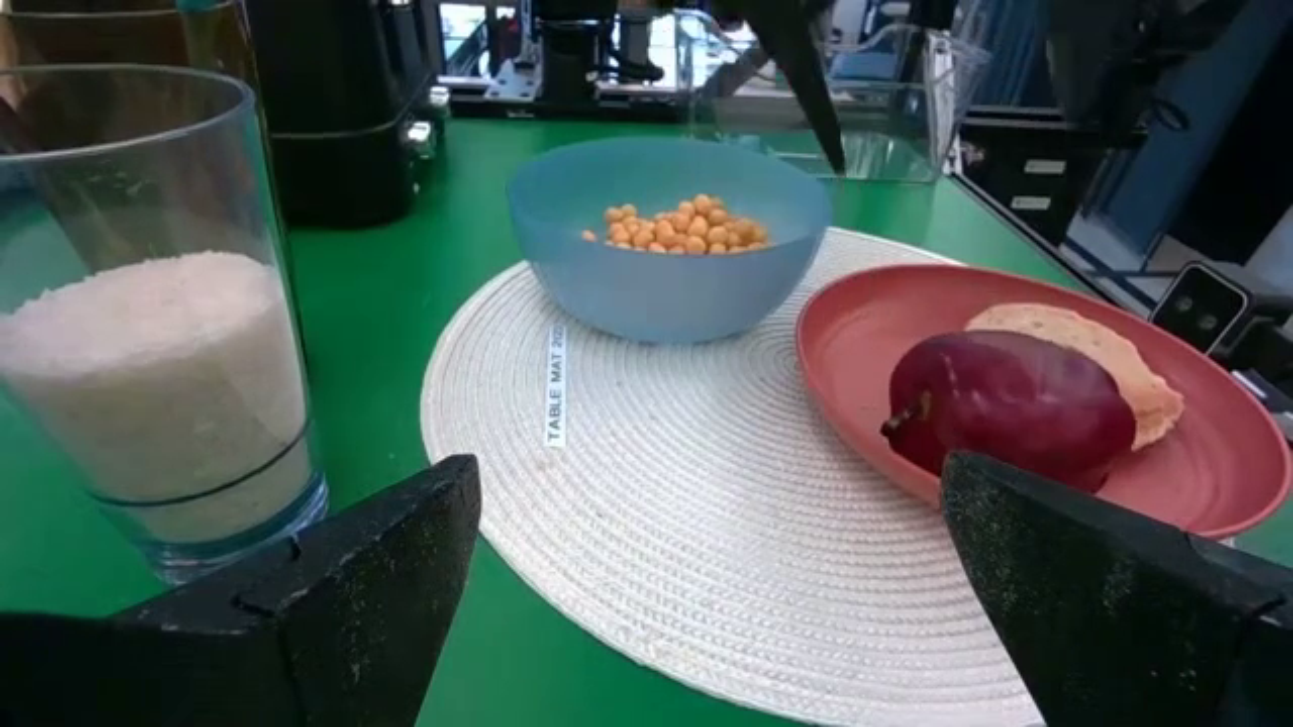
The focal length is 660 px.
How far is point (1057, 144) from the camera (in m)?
0.75
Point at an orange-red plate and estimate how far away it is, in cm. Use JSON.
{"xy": [1205, 481], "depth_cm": 26.5}
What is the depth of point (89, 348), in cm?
15.6
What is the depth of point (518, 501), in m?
0.26
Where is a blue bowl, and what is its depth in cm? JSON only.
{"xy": [657, 299], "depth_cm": 30.6}
